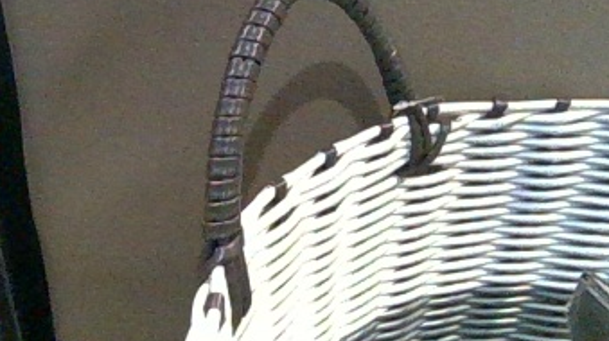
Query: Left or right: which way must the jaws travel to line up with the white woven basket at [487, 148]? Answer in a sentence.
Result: Horizontally, the white woven basket at [487, 148] is offset from the gripper to the right.
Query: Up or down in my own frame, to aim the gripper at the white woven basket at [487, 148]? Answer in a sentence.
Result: In the tool frame, the vertical direction toward the white woven basket at [487, 148] is down.
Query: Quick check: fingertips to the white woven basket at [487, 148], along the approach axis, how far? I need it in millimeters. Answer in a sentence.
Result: Projected onto the approach axis, the distance from the fingertips to the white woven basket at [487, 148] comes to 227 mm.
